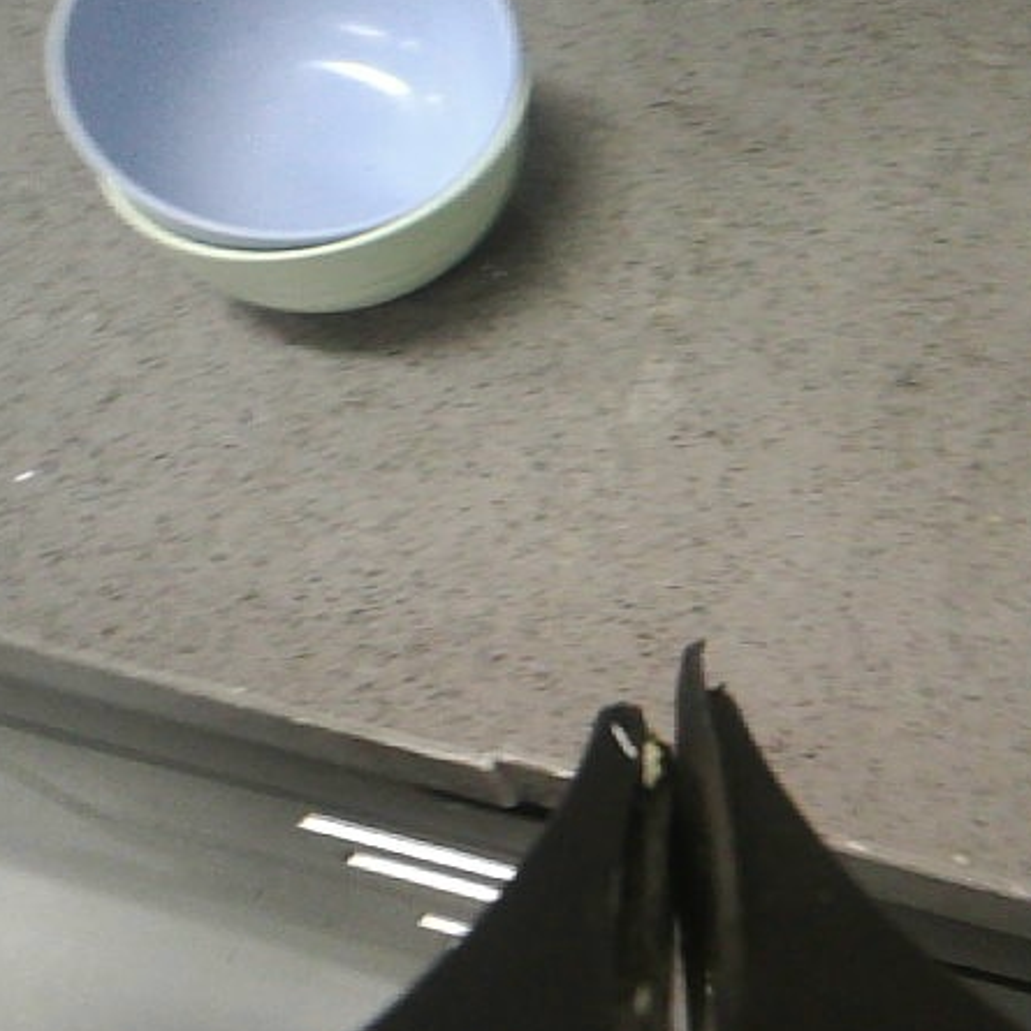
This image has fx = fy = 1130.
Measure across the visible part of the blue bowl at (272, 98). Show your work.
Physical size ≈ 12.7 cm
Opposite edges: (52, 98), (520, 98)
Apparent size = 520 - 52 = 468 px
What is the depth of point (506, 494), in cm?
33.5
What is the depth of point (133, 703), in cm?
33.5
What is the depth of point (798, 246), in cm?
37.6
